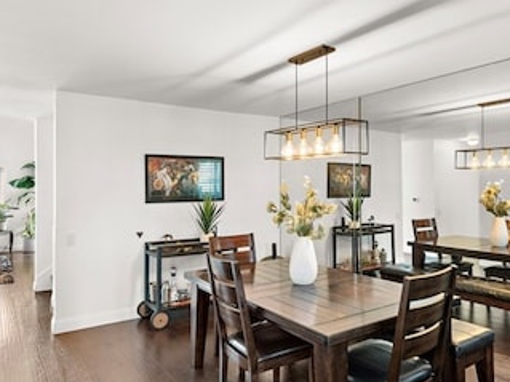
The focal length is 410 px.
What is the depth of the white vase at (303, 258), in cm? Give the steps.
Opposite edges: (303, 236), (303, 285)
Actual span: about 35.7 cm
Span in the image = 285 - 236 = 49 px
Distance from the camera = focal length * actual span / span in the image = 410 * 35.7 / 49 = 298.7 cm
